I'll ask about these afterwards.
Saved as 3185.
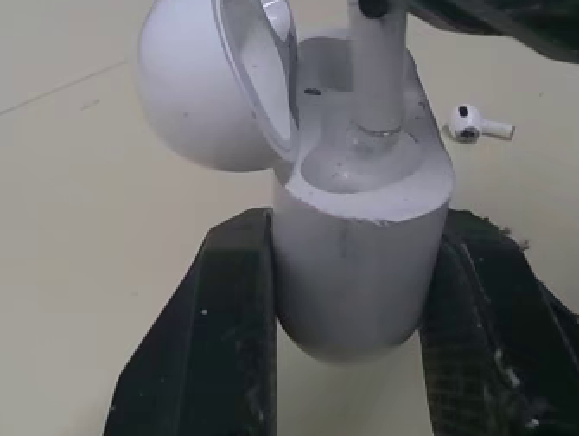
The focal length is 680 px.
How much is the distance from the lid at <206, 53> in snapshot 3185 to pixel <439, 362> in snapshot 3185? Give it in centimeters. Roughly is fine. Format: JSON {"value_cm": 4}
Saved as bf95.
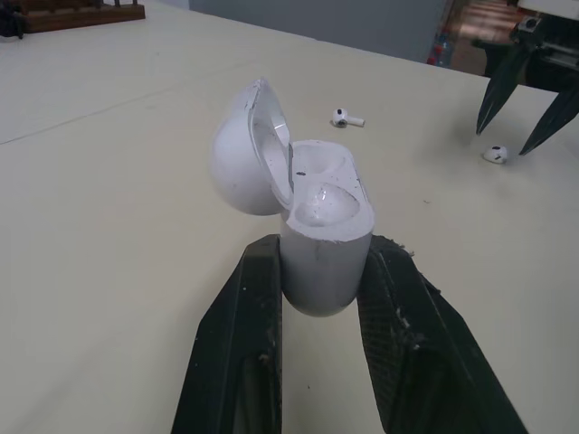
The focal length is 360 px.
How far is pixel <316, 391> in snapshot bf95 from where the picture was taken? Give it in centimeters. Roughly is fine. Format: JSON {"value_cm": 9}
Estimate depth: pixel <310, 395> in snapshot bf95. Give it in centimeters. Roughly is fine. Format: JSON {"value_cm": 9}
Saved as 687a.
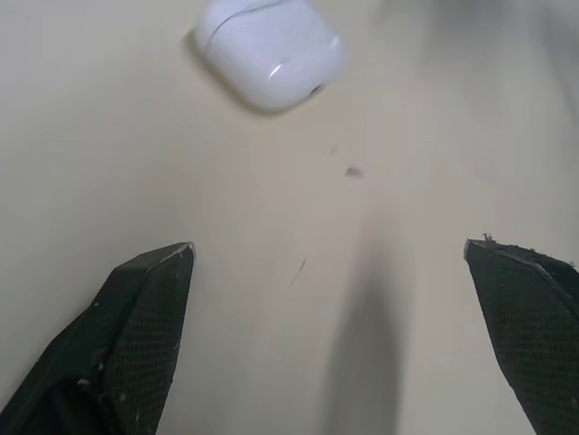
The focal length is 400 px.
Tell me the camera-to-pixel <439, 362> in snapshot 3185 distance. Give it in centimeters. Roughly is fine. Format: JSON {"value_cm": 8}
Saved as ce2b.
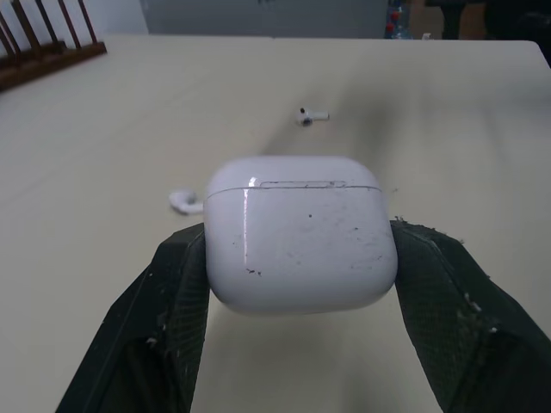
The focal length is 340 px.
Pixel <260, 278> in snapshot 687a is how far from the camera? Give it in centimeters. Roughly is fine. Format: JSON {"value_cm": 11}
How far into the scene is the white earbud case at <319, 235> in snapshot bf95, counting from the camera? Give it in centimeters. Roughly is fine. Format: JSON {"value_cm": 7}
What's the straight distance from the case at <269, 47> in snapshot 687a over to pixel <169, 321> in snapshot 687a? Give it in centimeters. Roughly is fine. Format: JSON {"value_cm": 9}
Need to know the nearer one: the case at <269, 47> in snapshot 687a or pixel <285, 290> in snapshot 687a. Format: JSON {"value": "pixel <285, 290> in snapshot 687a"}
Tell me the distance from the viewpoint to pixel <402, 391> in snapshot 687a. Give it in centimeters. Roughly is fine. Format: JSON {"value_cm": 11}
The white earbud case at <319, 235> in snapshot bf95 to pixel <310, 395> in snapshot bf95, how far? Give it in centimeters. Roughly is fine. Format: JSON {"value_cm": 4}
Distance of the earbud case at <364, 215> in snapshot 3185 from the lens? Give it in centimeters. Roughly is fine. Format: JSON {"value_cm": 7}
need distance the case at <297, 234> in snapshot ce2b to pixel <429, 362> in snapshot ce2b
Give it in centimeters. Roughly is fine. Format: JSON {"value_cm": 4}
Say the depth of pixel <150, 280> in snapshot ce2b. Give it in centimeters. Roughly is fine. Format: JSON {"value_cm": 7}
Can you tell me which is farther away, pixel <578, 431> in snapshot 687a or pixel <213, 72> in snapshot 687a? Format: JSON {"value": "pixel <213, 72> in snapshot 687a"}
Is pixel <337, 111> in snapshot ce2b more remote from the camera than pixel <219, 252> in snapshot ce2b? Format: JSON {"value": true}
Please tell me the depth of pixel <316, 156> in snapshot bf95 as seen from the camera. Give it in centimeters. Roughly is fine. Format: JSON {"value_cm": 9}
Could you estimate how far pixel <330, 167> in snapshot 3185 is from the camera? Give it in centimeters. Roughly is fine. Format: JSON {"value_cm": 7}
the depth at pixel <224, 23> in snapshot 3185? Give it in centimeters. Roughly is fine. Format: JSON {"value_cm": 7}
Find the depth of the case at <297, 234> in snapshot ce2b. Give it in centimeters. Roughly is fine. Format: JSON {"value_cm": 8}
